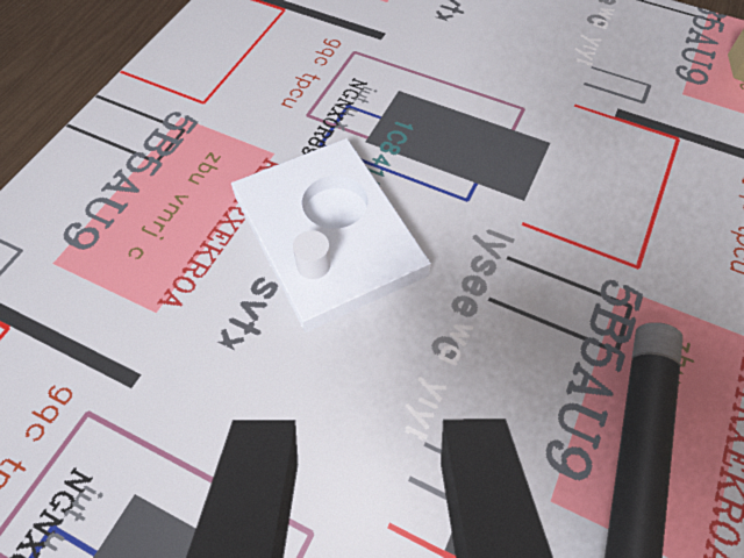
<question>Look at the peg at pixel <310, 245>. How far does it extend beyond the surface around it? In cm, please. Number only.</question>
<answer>1.4</answer>
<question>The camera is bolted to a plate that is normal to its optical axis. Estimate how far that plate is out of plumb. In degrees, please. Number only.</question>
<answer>60</answer>
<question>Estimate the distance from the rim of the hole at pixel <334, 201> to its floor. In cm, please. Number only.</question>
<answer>0.9</answer>
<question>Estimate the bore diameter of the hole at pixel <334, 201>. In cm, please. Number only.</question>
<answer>2.9</answer>
